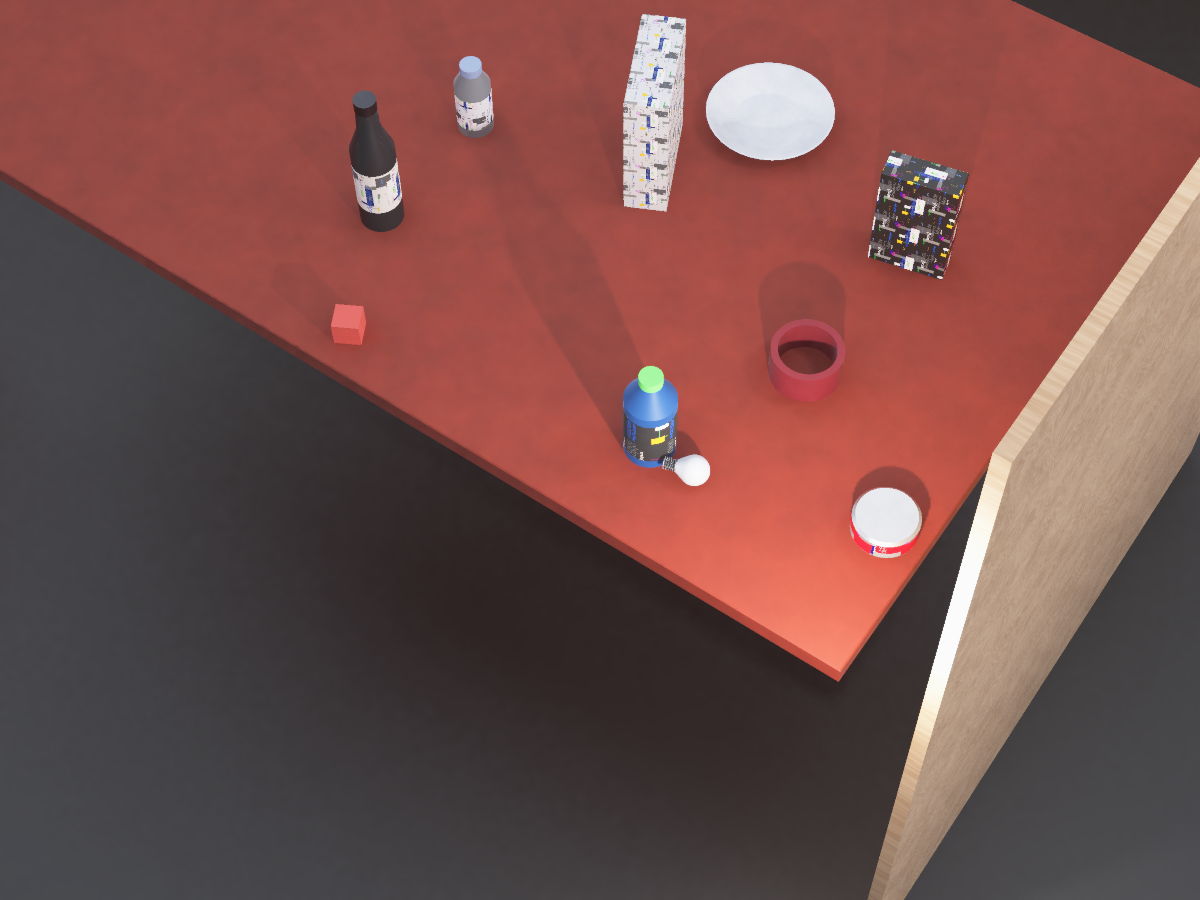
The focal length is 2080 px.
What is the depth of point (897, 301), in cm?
272.9
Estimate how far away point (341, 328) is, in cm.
267.4
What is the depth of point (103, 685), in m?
3.340
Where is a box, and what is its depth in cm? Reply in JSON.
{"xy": [654, 112], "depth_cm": 264.8}
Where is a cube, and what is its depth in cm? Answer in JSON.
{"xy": [348, 324], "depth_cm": 267.4}
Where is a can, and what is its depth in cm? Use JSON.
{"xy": [885, 522], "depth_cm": 251.0}
